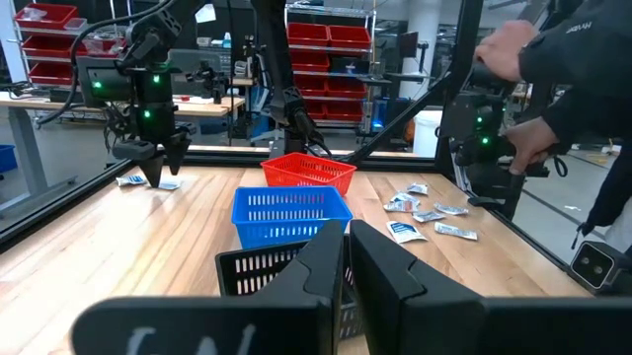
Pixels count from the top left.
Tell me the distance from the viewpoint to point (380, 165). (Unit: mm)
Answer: The camera is 793 mm from point (380, 165).
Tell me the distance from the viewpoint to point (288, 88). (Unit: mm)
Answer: The camera is 685 mm from point (288, 88).
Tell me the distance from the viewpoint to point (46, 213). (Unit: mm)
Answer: The camera is 494 mm from point (46, 213).
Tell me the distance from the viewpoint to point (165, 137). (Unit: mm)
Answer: The camera is 565 mm from point (165, 137).
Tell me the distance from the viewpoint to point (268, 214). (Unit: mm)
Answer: The camera is 491 mm from point (268, 214).
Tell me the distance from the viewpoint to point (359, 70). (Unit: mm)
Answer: The camera is 2501 mm from point (359, 70).
